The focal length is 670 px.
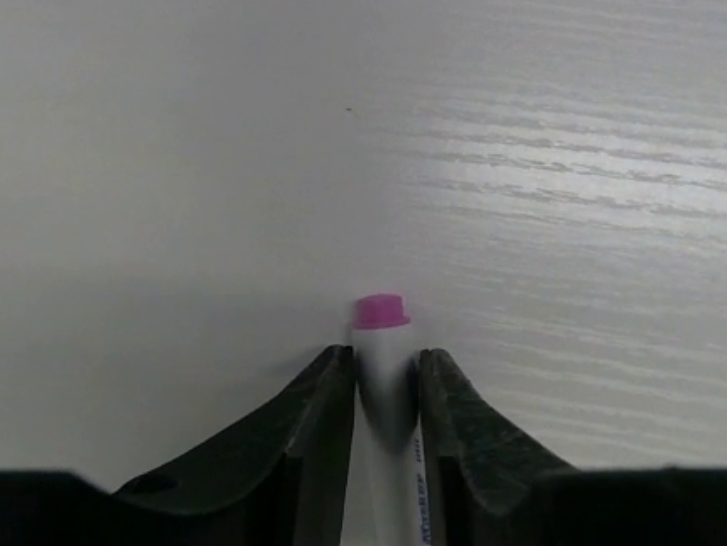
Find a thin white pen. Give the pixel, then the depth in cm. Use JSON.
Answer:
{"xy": [388, 402], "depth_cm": 14.6}

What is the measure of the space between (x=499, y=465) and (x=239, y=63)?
0.377 feet

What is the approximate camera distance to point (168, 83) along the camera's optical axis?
0.158m

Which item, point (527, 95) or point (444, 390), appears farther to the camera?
point (527, 95)

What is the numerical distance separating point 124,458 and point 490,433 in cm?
10.0

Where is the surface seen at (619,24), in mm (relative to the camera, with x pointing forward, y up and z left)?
(150, 57, -59)

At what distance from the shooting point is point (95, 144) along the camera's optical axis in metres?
0.159

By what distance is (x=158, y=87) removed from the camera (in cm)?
15.8

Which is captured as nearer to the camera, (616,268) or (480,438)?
(480,438)

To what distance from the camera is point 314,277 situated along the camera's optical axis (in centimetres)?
15.4

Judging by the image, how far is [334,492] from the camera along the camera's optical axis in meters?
0.100

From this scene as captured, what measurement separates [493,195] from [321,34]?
5.5 cm

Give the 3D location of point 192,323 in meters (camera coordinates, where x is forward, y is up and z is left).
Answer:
(0.156, -0.012, 0.039)

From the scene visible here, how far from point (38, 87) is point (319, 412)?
4.36 inches

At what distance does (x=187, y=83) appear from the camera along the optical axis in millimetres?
158

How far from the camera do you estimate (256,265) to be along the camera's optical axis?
6.12 inches

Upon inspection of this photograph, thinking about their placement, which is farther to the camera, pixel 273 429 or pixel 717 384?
pixel 717 384

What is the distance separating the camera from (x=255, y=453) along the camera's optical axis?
0.086m
